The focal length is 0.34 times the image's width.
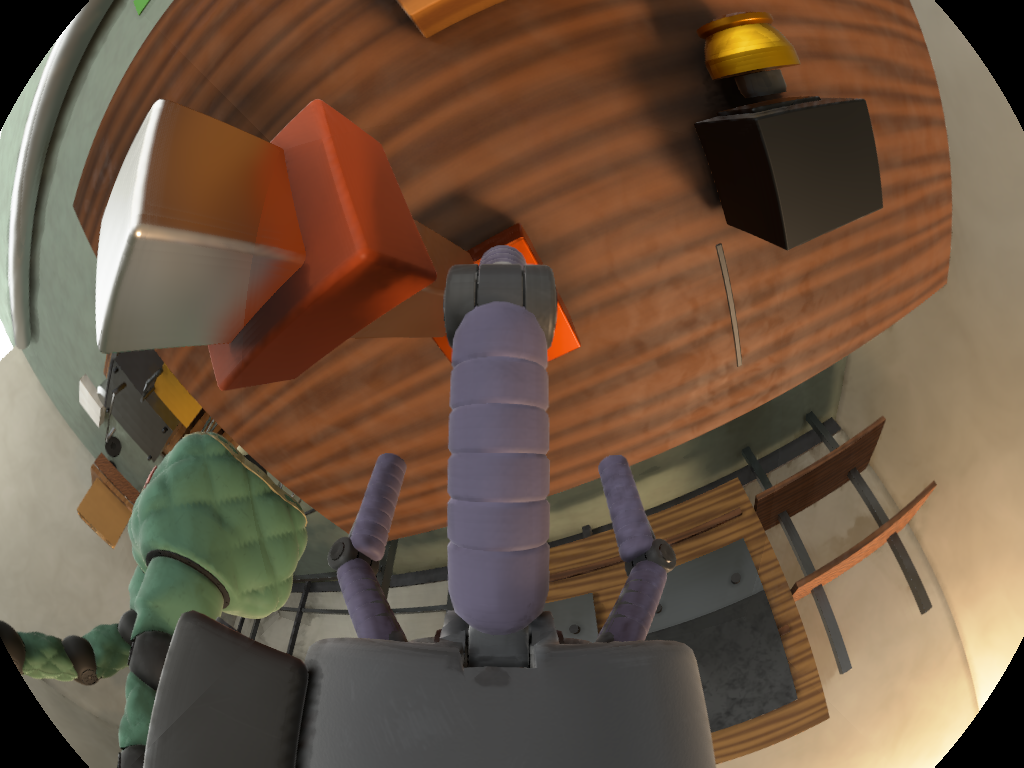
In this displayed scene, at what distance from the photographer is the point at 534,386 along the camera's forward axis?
0.143ft

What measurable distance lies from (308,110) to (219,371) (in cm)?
6.7

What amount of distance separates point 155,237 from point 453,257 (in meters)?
0.12

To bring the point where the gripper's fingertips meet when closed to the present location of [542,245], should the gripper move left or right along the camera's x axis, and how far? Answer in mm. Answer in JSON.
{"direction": "right", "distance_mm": 28}

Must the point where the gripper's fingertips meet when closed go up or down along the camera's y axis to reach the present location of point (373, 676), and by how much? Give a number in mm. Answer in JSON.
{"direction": "down", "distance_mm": 25}

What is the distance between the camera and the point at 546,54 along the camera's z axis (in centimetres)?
16.8

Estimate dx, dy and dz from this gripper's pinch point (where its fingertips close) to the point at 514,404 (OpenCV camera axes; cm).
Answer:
(0.4, -0.9, -9.0)

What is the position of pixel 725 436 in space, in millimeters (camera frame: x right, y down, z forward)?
(1161, 286, 1610)

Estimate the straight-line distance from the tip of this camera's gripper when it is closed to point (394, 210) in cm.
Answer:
8.5

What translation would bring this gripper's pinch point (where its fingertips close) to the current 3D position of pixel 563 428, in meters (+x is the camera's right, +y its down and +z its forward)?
(0.061, 0.038, 0.244)

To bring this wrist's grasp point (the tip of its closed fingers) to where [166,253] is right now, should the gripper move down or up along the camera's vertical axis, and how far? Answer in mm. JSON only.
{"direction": "up", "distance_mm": 30}

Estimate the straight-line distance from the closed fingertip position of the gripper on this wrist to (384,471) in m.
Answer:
0.06

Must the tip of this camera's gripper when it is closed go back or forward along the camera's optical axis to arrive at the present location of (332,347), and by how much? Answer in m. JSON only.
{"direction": "back", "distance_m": 0.047}

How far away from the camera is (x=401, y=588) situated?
248.8 cm

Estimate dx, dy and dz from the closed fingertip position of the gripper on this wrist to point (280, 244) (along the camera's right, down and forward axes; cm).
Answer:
(-3.7, -3.6, -8.5)

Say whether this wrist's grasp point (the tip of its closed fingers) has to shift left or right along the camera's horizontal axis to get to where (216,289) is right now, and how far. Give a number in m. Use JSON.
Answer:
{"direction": "left", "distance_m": 0.048}

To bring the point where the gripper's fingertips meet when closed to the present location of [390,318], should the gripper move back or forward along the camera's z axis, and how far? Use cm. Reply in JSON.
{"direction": "back", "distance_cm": 2.1}

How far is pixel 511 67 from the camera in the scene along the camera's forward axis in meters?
0.17

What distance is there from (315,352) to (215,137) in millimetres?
60

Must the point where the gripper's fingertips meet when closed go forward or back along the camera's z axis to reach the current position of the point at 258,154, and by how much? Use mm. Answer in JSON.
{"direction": "back", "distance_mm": 87}
